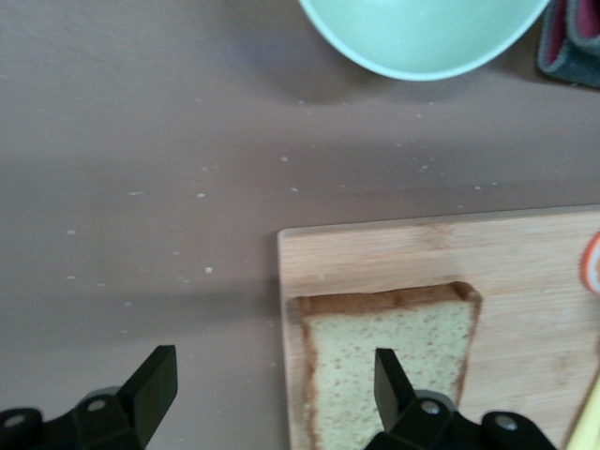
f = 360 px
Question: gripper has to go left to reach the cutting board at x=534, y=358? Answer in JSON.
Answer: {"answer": false}

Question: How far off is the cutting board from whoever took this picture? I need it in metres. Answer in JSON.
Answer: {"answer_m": 0.269}

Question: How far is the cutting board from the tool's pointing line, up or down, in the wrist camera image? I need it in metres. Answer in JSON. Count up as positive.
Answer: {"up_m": -0.051}

